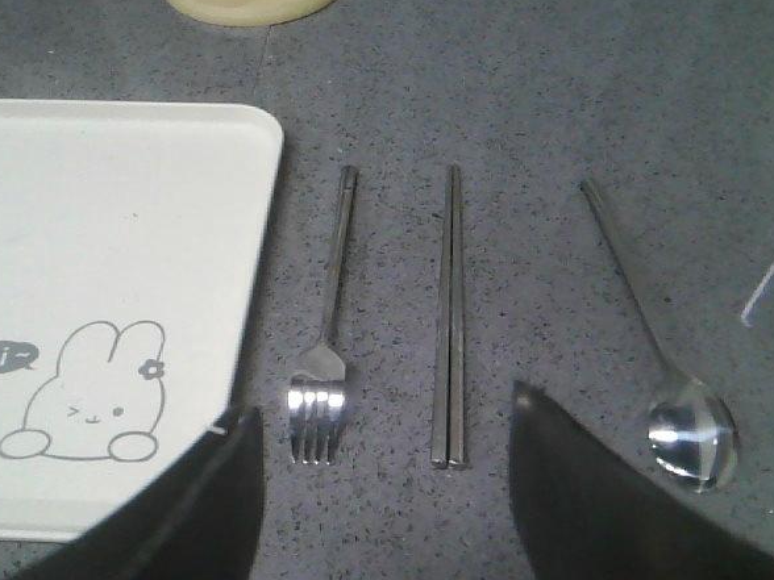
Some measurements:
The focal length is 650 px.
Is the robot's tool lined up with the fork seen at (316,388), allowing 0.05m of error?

Nope

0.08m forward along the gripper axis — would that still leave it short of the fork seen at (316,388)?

Yep

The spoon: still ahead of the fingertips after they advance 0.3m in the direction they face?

Nope

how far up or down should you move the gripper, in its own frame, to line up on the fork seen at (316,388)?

Down: 0.078m

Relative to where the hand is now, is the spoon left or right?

Right

